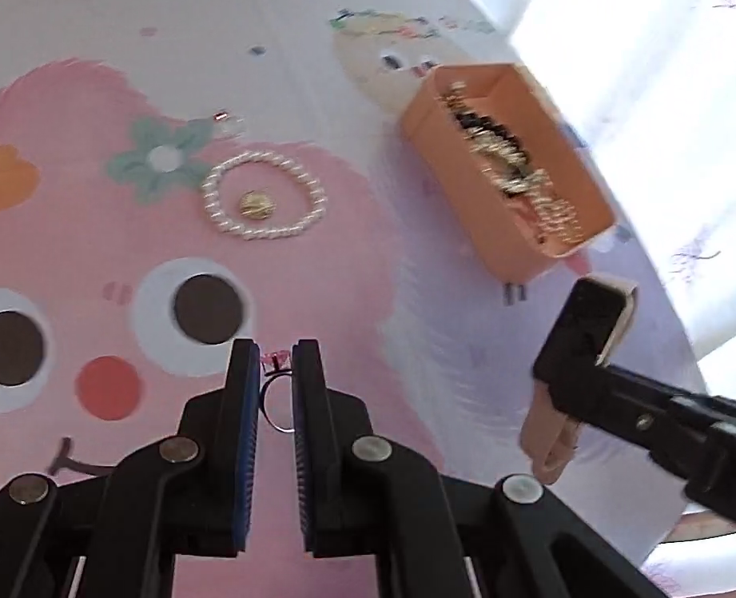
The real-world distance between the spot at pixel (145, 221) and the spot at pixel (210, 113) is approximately 100mm.
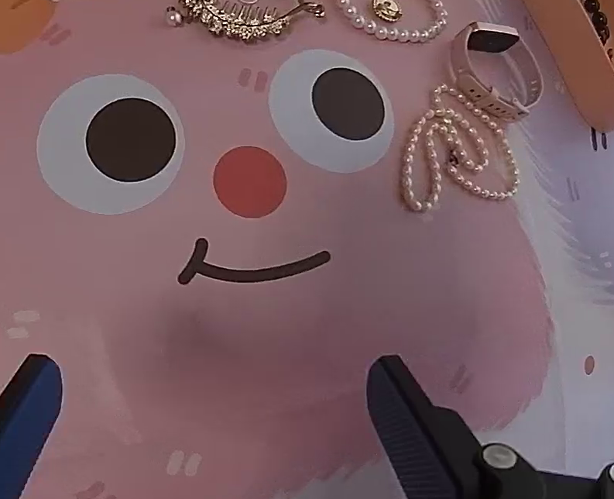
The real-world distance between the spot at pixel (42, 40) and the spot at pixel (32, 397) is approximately 189mm.
